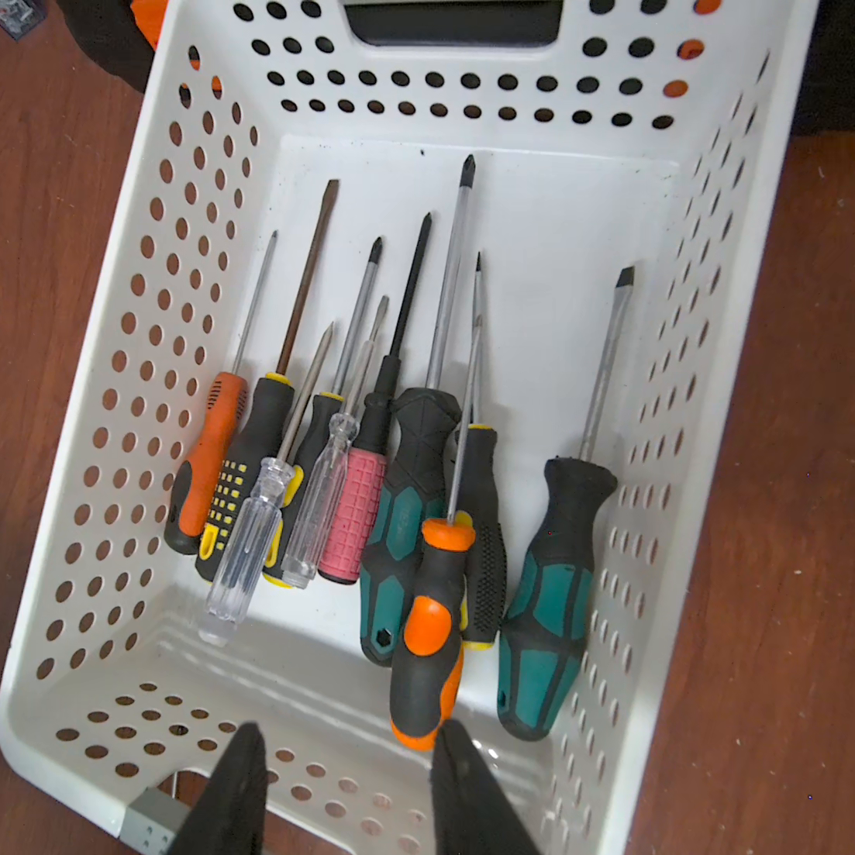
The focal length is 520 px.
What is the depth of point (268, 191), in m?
0.271
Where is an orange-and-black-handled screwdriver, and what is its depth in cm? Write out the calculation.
Position in the image: (427, 650)
Edge pixels: (415, 749), (476, 320)
Apparent size = √((476 − 415)² + (749 − 320)²) = 433 px
True size ≈ 16.5 cm
Depth = focal length × true size / apparent size = 520 × 16.5 / 433 = 19.8 cm
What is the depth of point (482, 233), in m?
0.237
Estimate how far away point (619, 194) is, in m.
0.221
